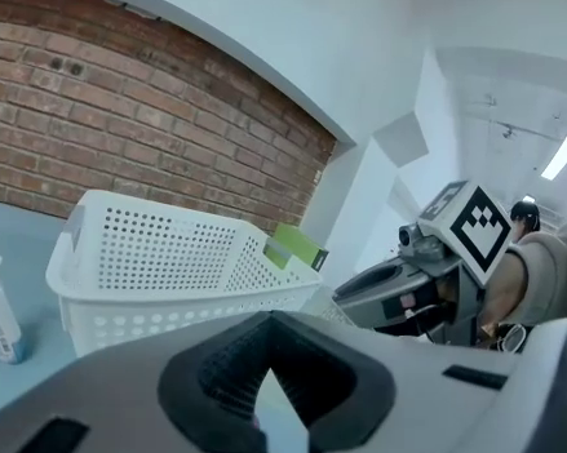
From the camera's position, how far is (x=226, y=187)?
0.719 metres

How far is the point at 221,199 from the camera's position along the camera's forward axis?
28.52 inches

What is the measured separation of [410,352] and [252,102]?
0.787 m

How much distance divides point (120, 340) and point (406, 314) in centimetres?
24.8

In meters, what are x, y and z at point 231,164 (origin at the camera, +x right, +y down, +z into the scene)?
(-0.193, -0.234, 0.695)

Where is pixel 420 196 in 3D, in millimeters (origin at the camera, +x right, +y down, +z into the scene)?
(1328, -276, 1682)

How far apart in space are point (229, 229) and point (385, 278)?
14.01 inches

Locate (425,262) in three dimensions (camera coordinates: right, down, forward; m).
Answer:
(0.129, 0.033, 0.157)

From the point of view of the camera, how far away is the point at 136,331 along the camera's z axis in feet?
0.433

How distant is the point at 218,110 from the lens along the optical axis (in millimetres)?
584

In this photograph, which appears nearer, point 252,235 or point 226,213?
point 252,235

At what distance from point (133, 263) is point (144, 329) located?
0.255 m

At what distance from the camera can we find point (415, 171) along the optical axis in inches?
55.11

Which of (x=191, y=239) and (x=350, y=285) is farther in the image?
(x=191, y=239)

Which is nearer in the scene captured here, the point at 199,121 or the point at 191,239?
the point at 191,239

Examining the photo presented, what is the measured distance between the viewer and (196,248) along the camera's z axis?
0.411 m

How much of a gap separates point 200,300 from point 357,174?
0.867 metres

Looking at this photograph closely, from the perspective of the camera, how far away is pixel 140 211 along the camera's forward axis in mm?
302

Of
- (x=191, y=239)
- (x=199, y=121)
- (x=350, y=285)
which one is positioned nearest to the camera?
(x=350, y=285)

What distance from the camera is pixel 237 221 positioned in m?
0.464

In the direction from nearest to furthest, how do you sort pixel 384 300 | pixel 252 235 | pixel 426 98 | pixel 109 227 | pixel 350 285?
pixel 384 300 → pixel 350 285 → pixel 109 227 → pixel 252 235 → pixel 426 98

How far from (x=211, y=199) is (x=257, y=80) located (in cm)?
48.4

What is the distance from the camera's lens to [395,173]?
3.560 feet
